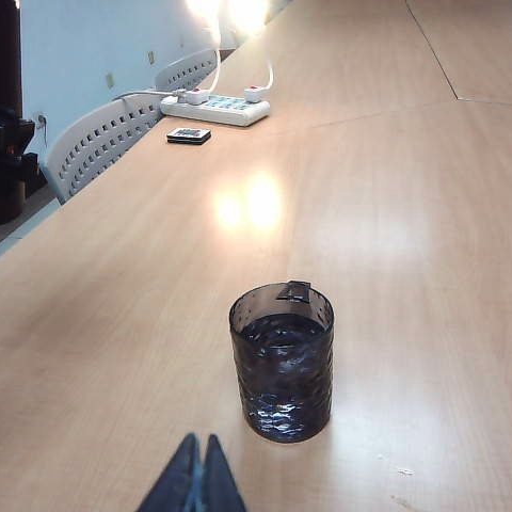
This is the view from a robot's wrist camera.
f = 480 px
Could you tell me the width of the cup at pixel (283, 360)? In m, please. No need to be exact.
0.07 metres.

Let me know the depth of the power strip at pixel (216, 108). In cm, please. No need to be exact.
113 centimetres.

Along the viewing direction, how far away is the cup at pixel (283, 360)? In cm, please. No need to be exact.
33 centimetres.

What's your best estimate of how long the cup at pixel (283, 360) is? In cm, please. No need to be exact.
12 centimetres.

